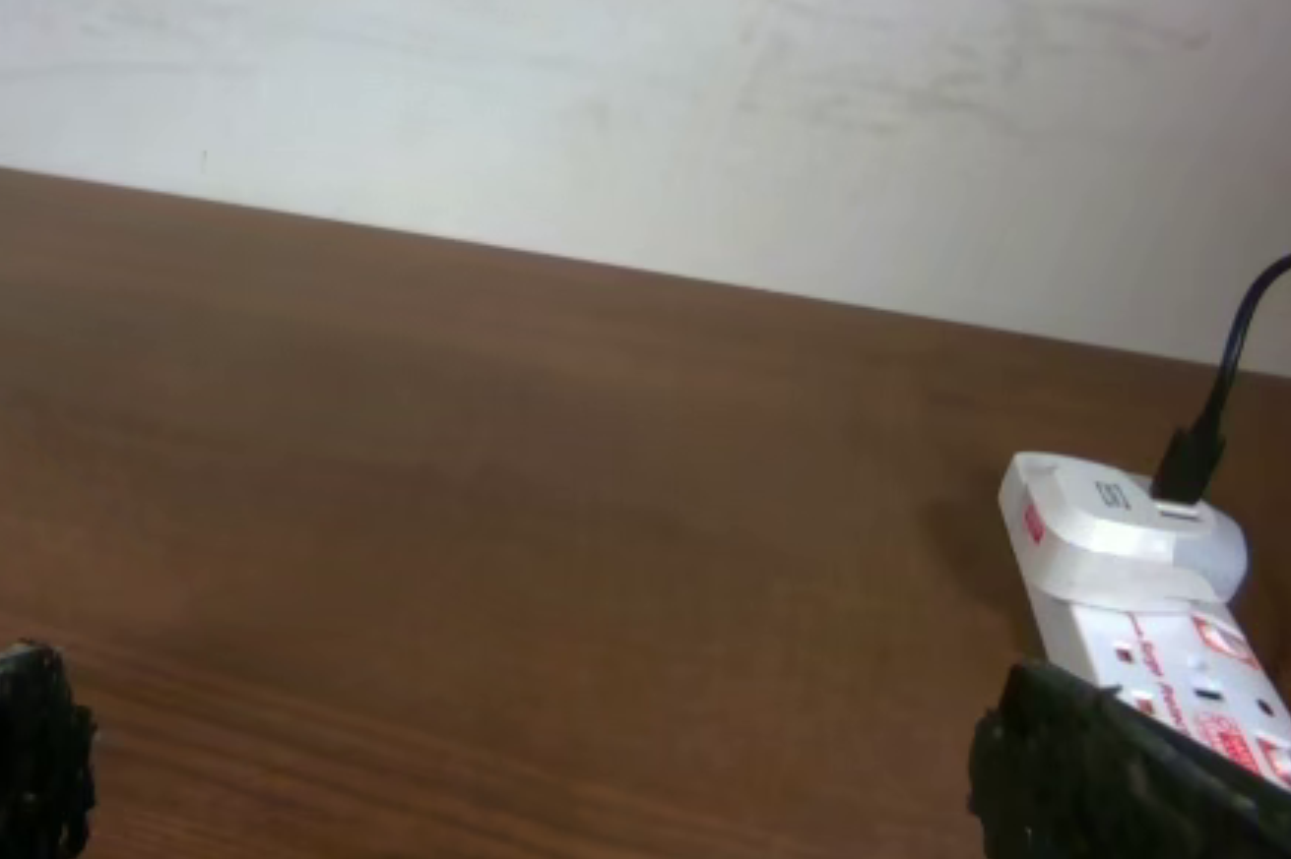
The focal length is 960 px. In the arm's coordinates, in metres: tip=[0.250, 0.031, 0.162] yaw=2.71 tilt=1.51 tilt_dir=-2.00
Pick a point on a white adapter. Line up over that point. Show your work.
White adapter: at (1129, 559)
Spot straight below the gripper: below the picture
Offset right in the picture ≈ 0.210 m
Offset up in the picture ≈ 0.189 m
Picture right, in the arm's axes = (cos(yaw), sin(yaw)) = (cos(2.71), sin(2.71)) = (-0.908, 0.418)
Picture up, in the arm's axes = (-sin(yaw), cos(yaw)) = (-0.418, -0.908)
Move = offset right × picture right + offset up × picture up = 0.210 × (-0.908, 0.418) + 0.189 × (-0.418, -0.908) = (-0.270, -0.084) m
Target = tip + move = (0.250, 0.031) + (-0.270, -0.084) = (-0.020, -0.053) m
Length of the move = √((-0.270)² + (-0.084)²) = 0.283 m
Lined up to begin with (within 0.02 m)? 0.283 ≥ 0.02, so no
